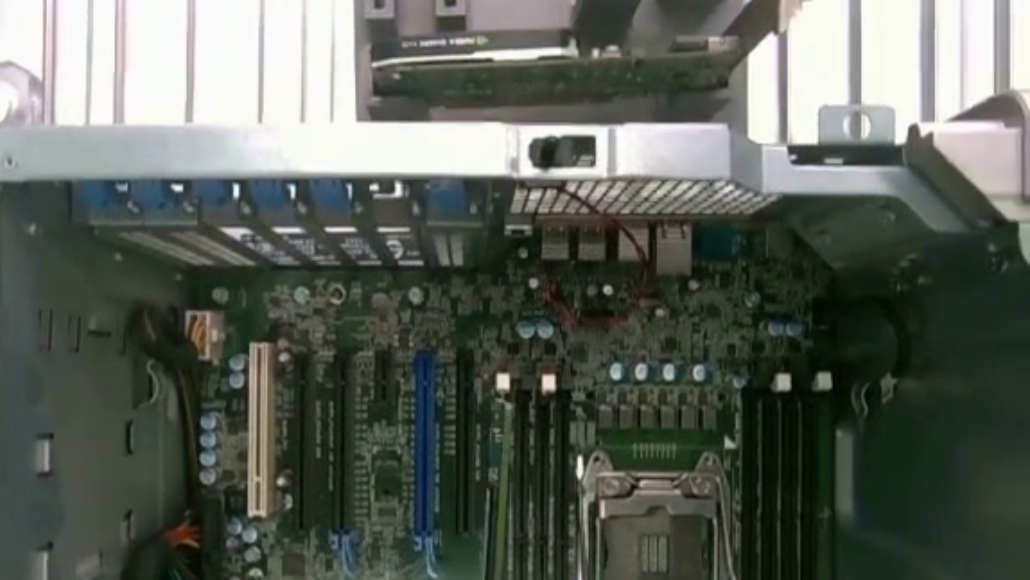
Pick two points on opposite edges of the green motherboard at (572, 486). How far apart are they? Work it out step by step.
True size ~ 31.7 cm
Edge pixels: (206, 496), (830, 480)
Size in the image = sqrt((830 - 206)**2 + (496 - 480)**2) = 624 px
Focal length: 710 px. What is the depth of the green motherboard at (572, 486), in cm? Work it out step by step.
Distance from the camera = focal length * true size / size in the image = 710 * 31.7 / 624 = 36.1 cm
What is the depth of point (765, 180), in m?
0.224
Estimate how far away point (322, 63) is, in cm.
38.3
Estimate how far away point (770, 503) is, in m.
0.354
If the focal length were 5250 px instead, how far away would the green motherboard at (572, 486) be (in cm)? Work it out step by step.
Distance from the camera = focal length * true size / size in the image = 5250 * 31.7 / 624 = 266.7 cm
